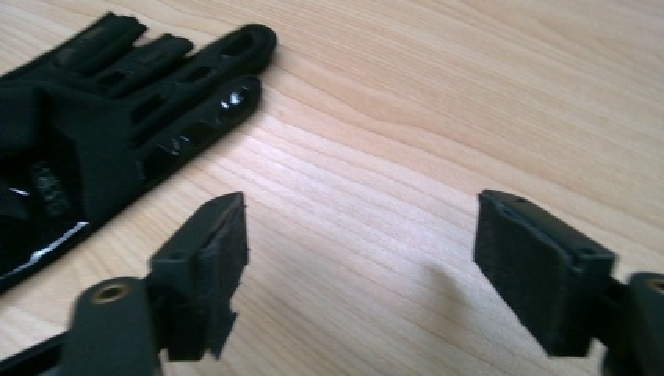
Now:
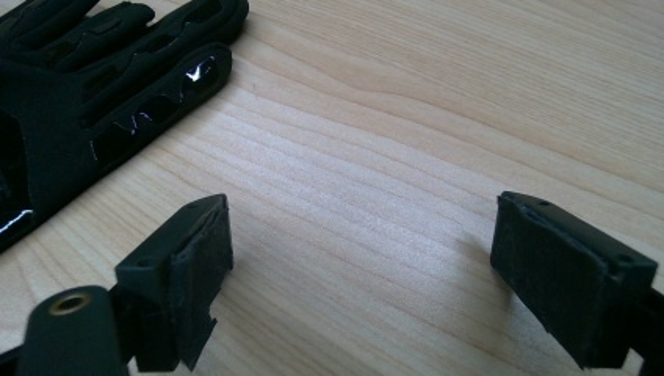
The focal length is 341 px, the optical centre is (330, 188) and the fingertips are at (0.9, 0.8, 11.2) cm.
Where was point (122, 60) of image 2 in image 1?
[166, 88]
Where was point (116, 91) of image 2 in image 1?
[160, 116]
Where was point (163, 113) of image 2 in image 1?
[200, 137]
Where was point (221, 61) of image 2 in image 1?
[252, 91]
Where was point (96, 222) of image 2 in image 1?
[141, 233]
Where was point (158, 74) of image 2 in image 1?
[197, 101]
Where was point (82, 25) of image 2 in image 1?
[130, 55]
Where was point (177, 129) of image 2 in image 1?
[211, 151]
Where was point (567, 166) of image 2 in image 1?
[565, 197]
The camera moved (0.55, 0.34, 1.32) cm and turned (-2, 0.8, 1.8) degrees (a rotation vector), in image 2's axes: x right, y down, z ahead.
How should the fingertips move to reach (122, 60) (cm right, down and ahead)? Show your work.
In image 1: (166, 88)
Lens distortion: small
Corrected for the turn = (166, 88) rotated by (2, -0.8, -1.8) degrees = (155, 80)
Shift in x = 155 − 122 = 33 px
Pixels from centre = 155 − 330 = -175 px
Depth = (focal length × move right − pixels from centre × move ahead) ÷ shift = (341 × 0.55 − (-175) × 1.32) ÷ 33 = (187.55 − (-231)) ÷ 33 = 418.55 ÷ 33 = 12.7 cm
Right of the camera = (x − centre x) × depth ÷ focal length = (122 − 330) × 12.7 ÷ 341 = -7.7 cm
Down from the camera = (y − centre y) × depth ÷ focal length = (60 − 188) × 12.7 ÷ 341 = -4.8 cm
From the fingertips = (right, down, depth) − fingertips = (-7.7, -4.8, 12.7) − (0.9, 0.8, 11.2) = (-8.6, -5.6, 1.5) cm
Between the fingers? no
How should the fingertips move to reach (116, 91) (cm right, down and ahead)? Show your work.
In image 1: (160, 116)
Lens distortion: small
Corrected for the turn = (160, 116) rotated by (2, -0.8, -1.8) degrees = (150, 108)
Shift in x = 150 − 116 = 34 px
Pixels from centre = 150 − 330 = -180 px
Depth = (focal length × move right − pixels from centre × move ahead) ÷ shift = (341 × 0.55 − (-180) × 1.32) ÷ 34 = (187.55 − (-237.6)) ÷ 34 = 425.15 ÷ 34 = 12.5 cm
Right of the camera = (x − centre x) × depth ÷ focal length = (116 − 330) × 12.5 ÷ 341 = -7.8 cm
Down from the camera = (y − centre y) × depth ÷ focal length = (91 − 188) × 12.5 ÷ 341 = -3.6 cm
From the fingertips = (right, down, depth) − fingertips = (-7.8, -3.6, 12.5) − (0.9, 0.8, 11.2) = (-8.7, -4.4, 1.3) cm
Between the fingers? no
